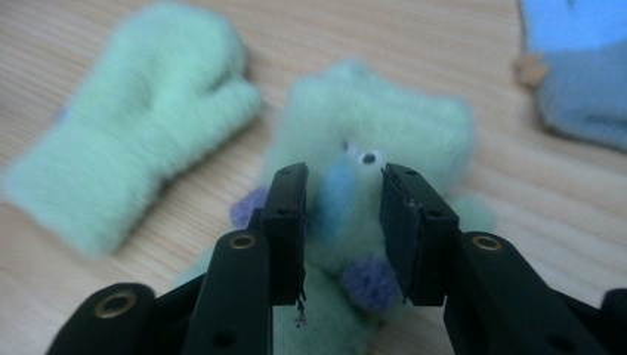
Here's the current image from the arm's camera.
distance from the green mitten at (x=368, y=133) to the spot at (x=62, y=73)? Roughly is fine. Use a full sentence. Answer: In the real scene, the green mitten at (x=368, y=133) and the spot at (x=62, y=73) are separated by 7in, point to point.
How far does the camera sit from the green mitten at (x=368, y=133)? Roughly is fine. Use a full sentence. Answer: The camera is separated from the green mitten at (x=368, y=133) by 4in.
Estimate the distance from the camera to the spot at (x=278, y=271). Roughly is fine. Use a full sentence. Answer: In this image, the depth of the spot at (x=278, y=271) is roughly 3in.
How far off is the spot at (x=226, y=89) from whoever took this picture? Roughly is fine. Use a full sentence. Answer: The spot at (x=226, y=89) has a depth from the camera of 5in.
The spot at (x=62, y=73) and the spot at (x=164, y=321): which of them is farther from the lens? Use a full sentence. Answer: Given the spot at (x=62, y=73) and the spot at (x=164, y=321), the farther one from the lens is the spot at (x=62, y=73).
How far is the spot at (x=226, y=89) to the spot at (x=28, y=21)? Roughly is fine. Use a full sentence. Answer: The Euclidean distance from the spot at (x=226, y=89) to the spot at (x=28, y=21) measures 6in.
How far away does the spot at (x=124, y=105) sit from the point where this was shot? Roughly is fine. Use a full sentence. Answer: By my estimate, the spot at (x=124, y=105) is 5in from the camera.
